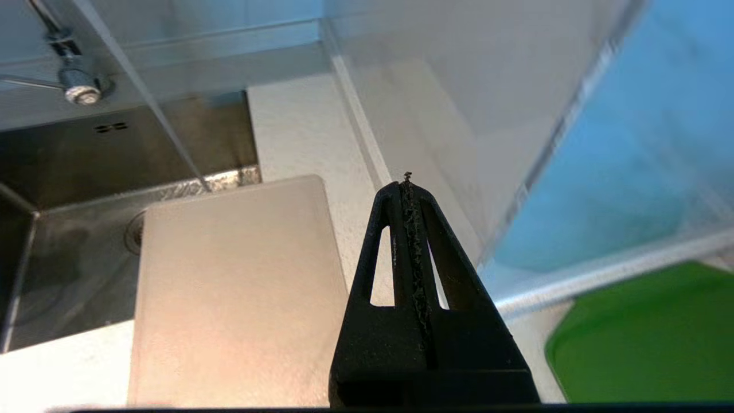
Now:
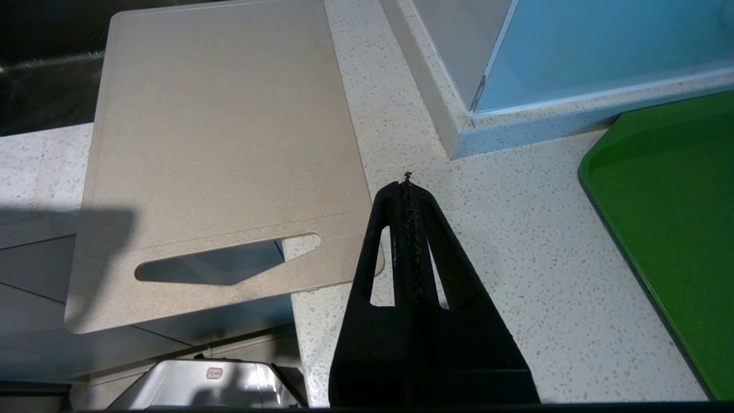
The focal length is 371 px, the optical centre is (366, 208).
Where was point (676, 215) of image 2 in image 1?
[629, 393]
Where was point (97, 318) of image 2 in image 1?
out of view
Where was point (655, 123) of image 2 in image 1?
[607, 301]
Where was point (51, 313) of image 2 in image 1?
out of view
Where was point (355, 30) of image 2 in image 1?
[353, 214]
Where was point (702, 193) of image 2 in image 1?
[651, 367]
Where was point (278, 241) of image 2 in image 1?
out of view
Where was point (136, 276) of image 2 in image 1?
out of view
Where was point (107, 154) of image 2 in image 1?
[147, 354]
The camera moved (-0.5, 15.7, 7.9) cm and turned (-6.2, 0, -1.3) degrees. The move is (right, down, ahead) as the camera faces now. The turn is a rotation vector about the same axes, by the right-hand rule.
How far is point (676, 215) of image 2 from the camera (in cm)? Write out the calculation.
Match in image 1: (629, 393)
Lens distortion: small
Corrected for the turn = (629, 393) rotated by (6.2, 0, 1.3) degrees = (613, 351)
Disparity in y = 351 - 215 = 136 px
Pixels from centre = 351 - 208 = 143 px
Depth = (focal length × move down - pixels from centre × move ahead) / disparity = (371 × 15.7 - 143 × 7.9) / 136 = (5824.7 - 1129.7) / 136 = 4695 / 136 = 34.5 cm
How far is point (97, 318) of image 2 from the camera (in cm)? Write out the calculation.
Match in image 1: out of view, so can't triangulate
Depth by eye ≈ 27.8 cm
